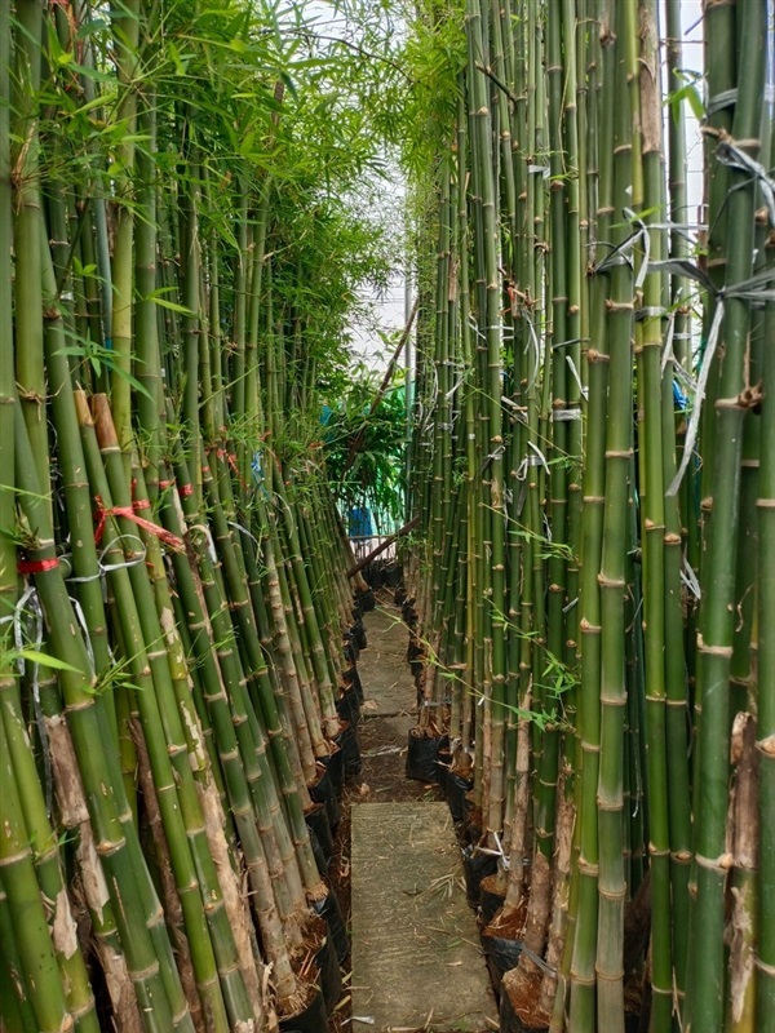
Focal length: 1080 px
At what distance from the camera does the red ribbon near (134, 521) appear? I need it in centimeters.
I'd estimate 196 cm.
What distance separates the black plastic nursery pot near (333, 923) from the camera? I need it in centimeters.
Maybe 283 cm.
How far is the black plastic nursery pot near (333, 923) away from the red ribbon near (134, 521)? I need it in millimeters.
That's roughly 1402 mm.
